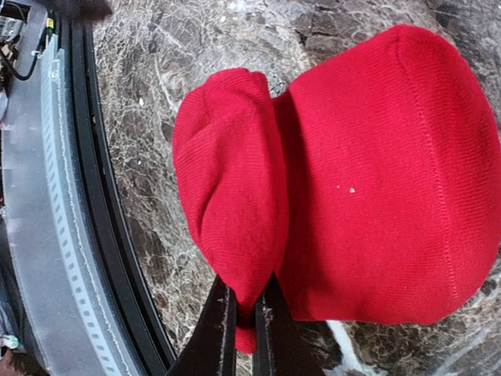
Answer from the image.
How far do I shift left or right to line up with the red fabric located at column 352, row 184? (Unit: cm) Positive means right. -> 2.5
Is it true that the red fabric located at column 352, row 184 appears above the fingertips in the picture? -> yes
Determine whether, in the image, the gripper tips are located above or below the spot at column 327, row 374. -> above
